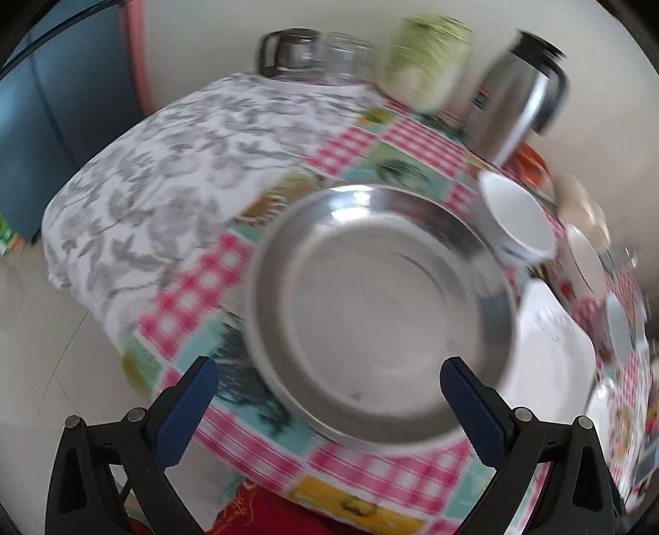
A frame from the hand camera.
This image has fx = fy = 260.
How far away from the viewer does the steel plate at <380, 298> sit? Use a full sentence. From the viewpoint of this photo, the steel plate at <380, 298> is 220 mm away.
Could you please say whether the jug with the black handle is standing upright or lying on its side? The jug is standing upright.
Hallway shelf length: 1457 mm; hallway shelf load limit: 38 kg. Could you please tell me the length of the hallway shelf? The hallway shelf is 1457 mm long.
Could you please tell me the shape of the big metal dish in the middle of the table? Round and shallow
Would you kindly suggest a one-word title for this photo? Tabletop
